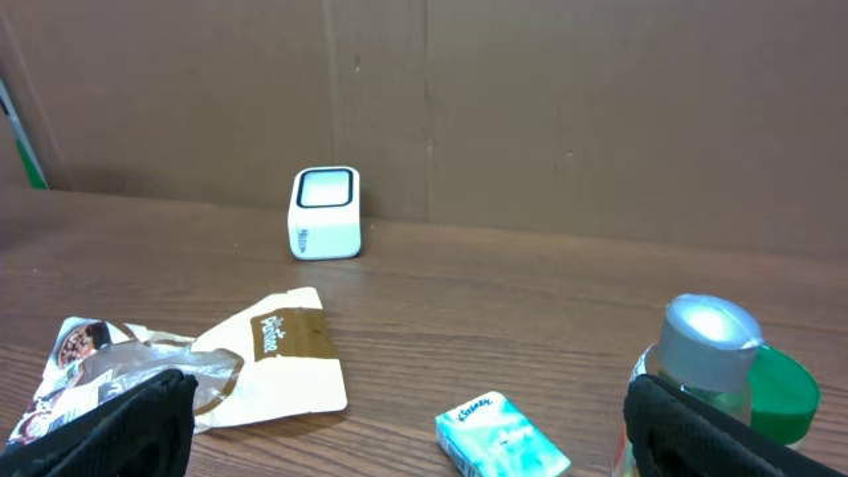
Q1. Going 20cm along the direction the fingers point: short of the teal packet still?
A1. no

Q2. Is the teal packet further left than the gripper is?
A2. no

